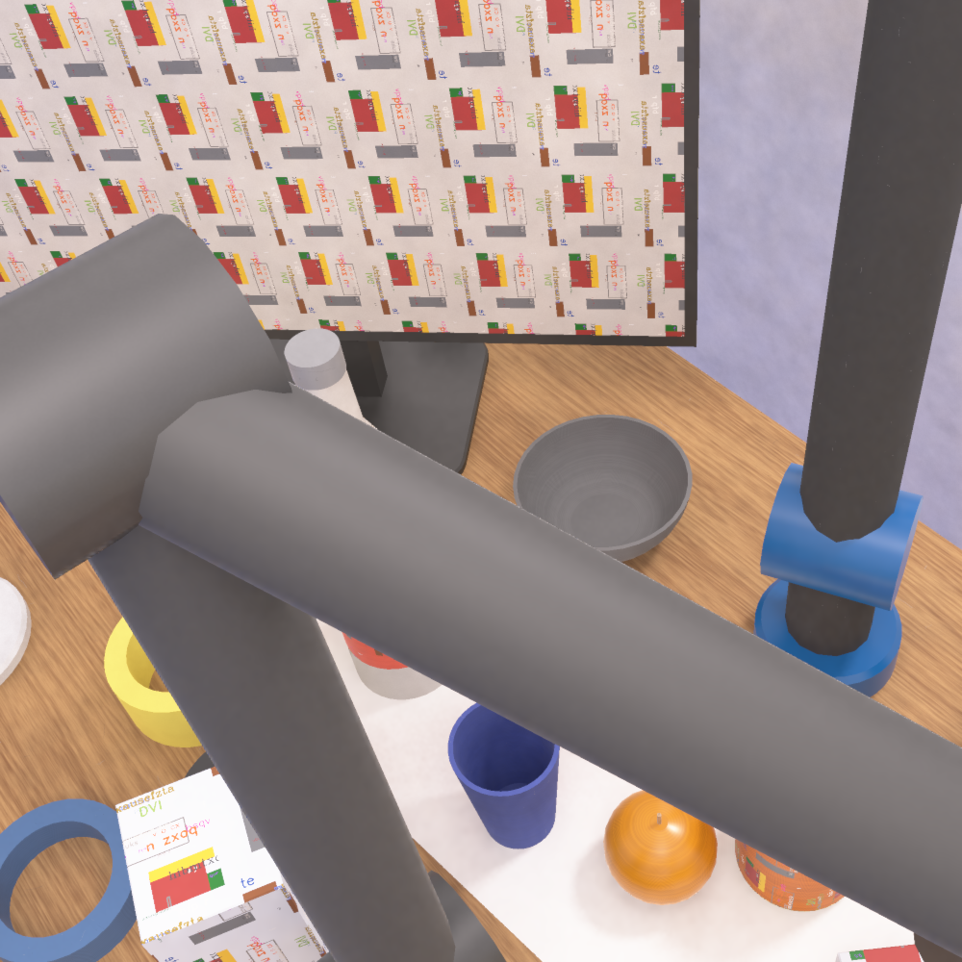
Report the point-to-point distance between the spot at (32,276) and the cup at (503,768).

Approximately 54.2 centimetres.

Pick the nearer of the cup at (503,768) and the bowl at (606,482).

The cup, it seems.

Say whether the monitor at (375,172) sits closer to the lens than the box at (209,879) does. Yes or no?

No

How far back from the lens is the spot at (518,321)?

It's roughly 94.2 centimetres from the lens.

